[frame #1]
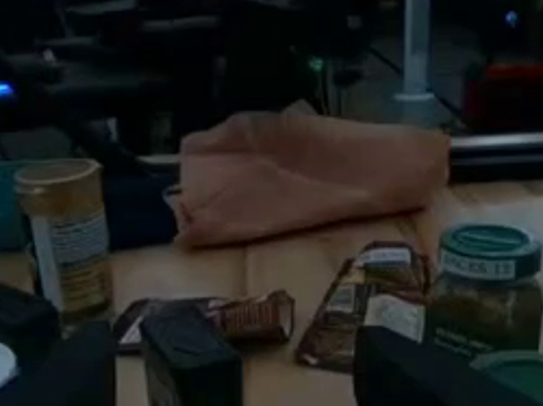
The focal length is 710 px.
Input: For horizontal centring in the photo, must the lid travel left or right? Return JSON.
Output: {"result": "left"}
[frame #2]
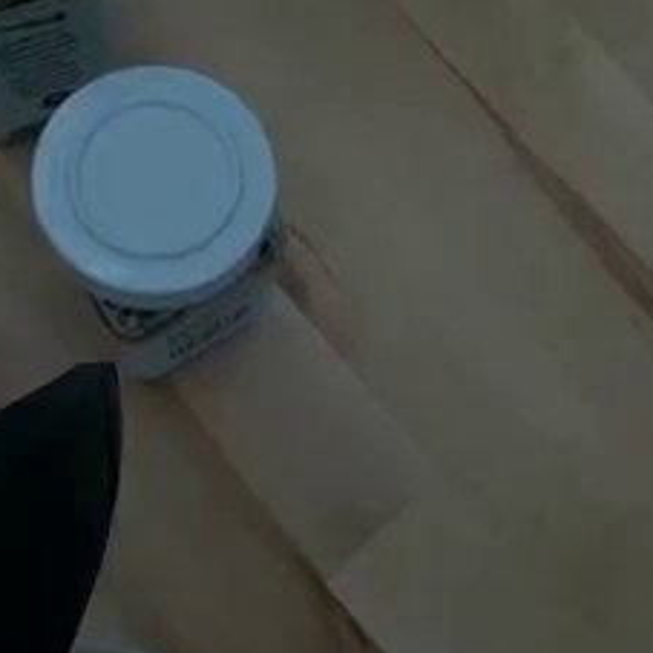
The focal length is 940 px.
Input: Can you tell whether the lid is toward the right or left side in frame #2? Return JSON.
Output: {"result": "left"}
